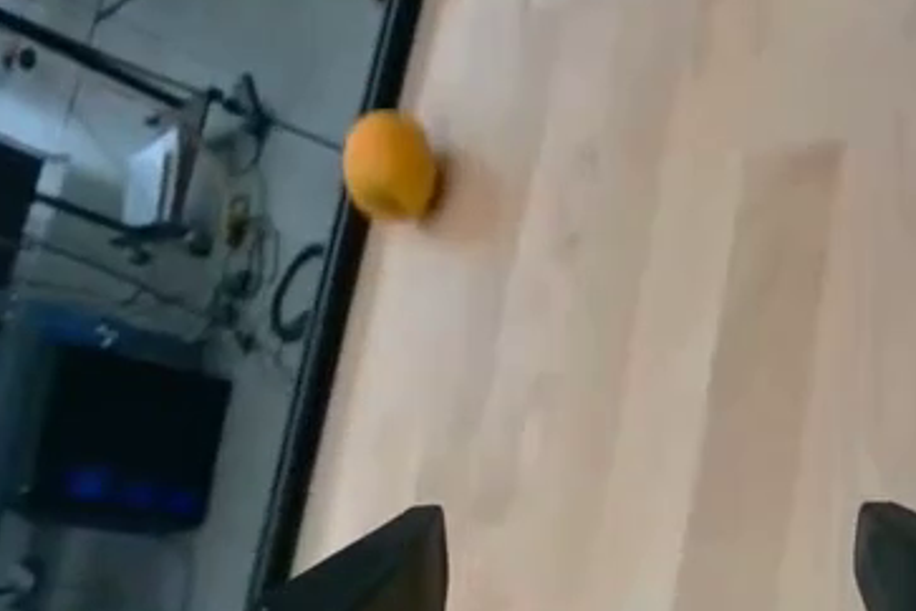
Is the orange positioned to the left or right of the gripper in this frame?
left
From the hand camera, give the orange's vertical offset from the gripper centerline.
up: 27mm
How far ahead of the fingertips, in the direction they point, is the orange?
roughly 423mm
